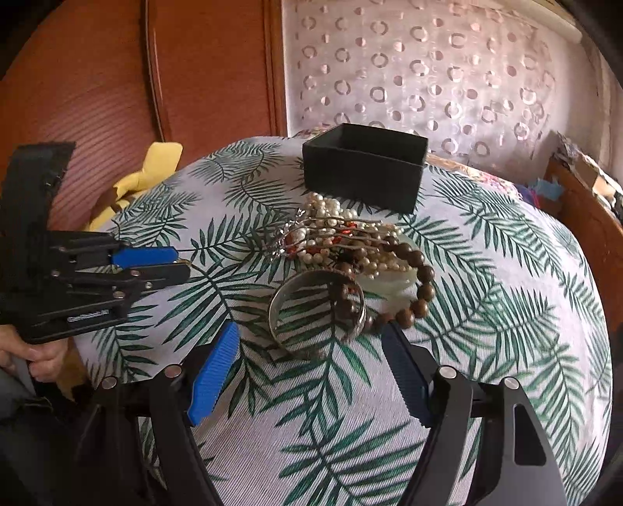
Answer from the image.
Query: What is the true 3D distance from the spot at (x=126, y=366) to the spot at (x=308, y=204) in mm? No need to be exact.
Result: ~209 millimetres.
Query: Report the depth value at the spot at (x=324, y=264). Report lengths in mm. No need to be exact.
Result: ~188 millimetres.
Query: The spot at (x=254, y=448) is how far from the spot at (x=404, y=134) in mm? No need to be exact.
Result: ~364 millimetres.
Query: Range to the spot at (x=307, y=228) in mm? No need to be exact.
Result: ~200 millimetres.
